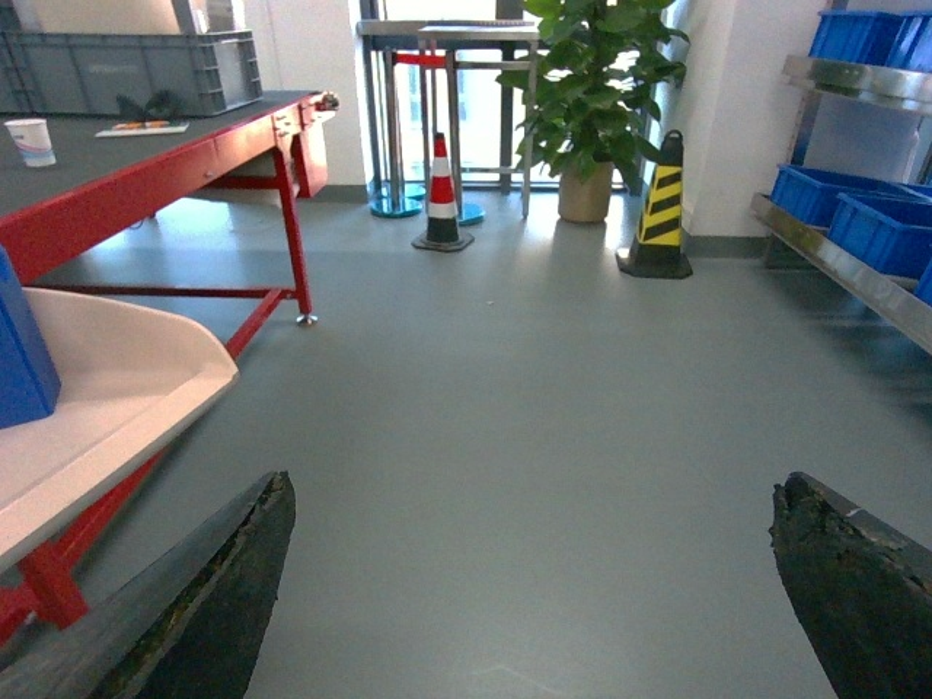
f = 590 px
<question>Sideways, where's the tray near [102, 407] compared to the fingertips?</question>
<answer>20.0 centimeters to the left</answer>
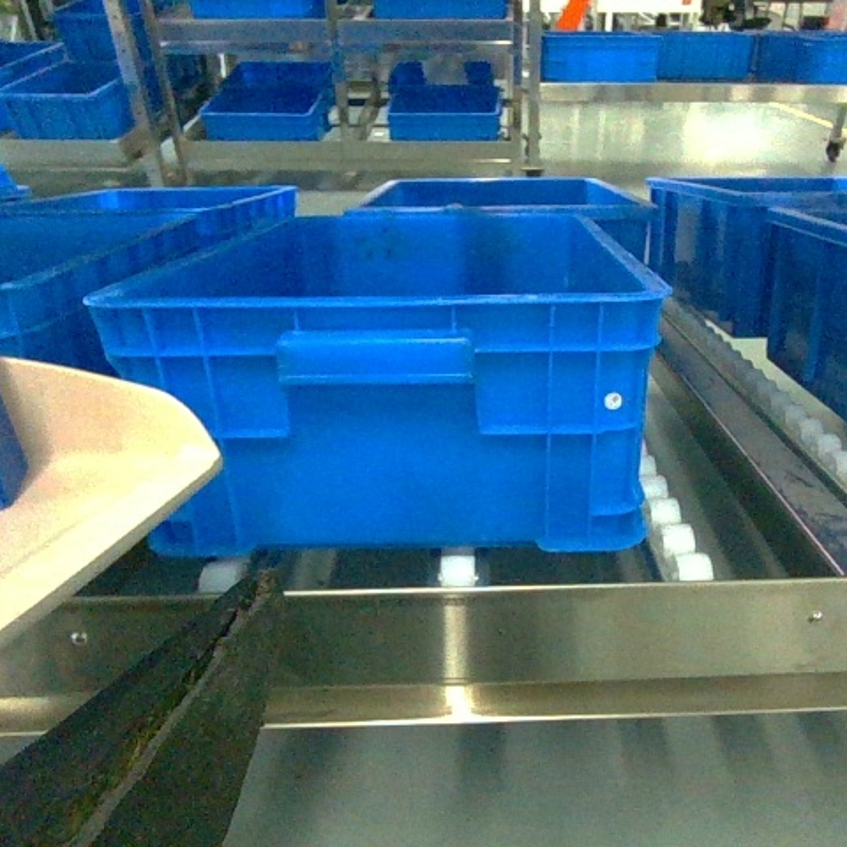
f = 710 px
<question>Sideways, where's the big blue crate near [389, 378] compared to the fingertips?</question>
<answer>7.6 centimeters to the left</answer>
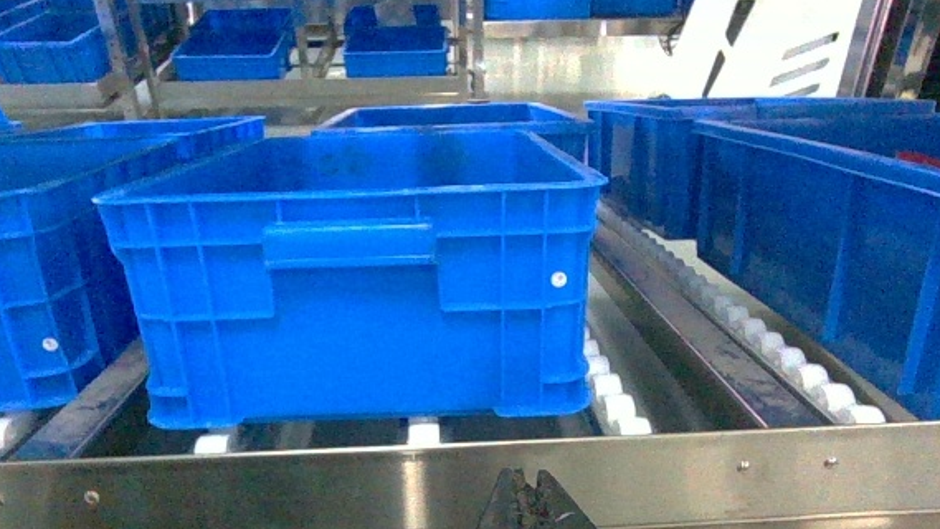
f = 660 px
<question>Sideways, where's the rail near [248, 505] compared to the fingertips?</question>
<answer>14.7 centimeters to the left</answer>
